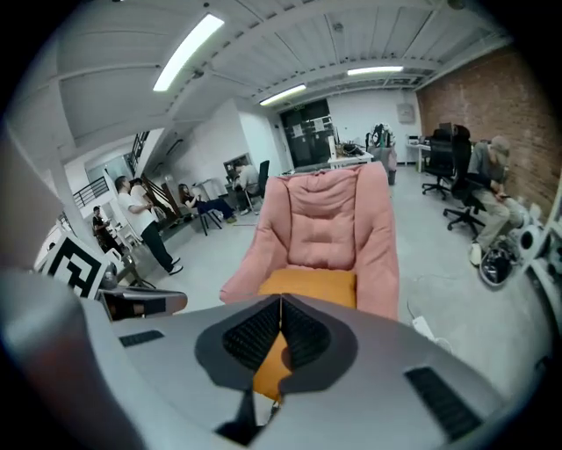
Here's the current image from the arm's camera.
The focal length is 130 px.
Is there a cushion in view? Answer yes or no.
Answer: yes
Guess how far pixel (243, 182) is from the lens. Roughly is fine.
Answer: 226 centimeters
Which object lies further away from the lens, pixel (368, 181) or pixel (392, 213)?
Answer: pixel (368, 181)
